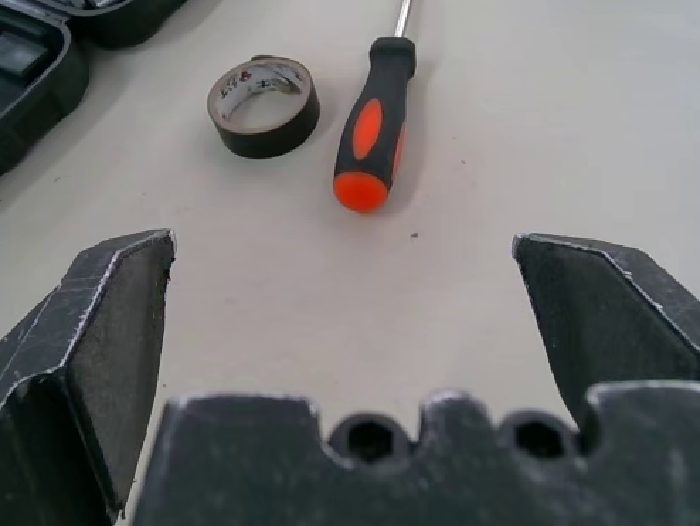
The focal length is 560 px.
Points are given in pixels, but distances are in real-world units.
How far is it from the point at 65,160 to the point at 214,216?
0.093 meters

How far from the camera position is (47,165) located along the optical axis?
0.271 m

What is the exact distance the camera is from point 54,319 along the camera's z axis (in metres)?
0.063

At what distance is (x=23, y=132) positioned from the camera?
0.881ft

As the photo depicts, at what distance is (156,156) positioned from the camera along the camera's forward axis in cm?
26.5

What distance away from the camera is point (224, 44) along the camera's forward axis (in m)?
0.296

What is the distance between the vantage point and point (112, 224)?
0.814 feet

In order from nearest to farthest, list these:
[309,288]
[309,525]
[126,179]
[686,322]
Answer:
[309,525], [686,322], [309,288], [126,179]

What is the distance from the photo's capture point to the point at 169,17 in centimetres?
31.7

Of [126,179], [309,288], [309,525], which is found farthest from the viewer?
[126,179]

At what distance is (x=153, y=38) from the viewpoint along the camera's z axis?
1.013ft

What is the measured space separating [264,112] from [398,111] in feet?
0.223

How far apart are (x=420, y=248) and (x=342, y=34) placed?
0.135m

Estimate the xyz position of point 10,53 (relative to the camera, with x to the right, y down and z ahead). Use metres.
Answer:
(-0.191, -0.118, 0.297)

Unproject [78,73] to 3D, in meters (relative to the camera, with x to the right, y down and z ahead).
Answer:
(-0.145, -0.102, 0.286)

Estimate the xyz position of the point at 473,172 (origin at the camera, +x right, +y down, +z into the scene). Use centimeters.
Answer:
(5.1, -3.8, 23.3)

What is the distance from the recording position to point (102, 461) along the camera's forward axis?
6.4cm

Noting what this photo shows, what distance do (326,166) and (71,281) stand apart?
0.606 feet

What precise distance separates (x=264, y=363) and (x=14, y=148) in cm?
17.8

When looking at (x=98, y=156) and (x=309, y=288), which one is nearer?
(x=309, y=288)

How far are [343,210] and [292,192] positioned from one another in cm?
2.6

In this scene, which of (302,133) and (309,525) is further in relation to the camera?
(302,133)

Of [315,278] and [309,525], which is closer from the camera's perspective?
[309,525]
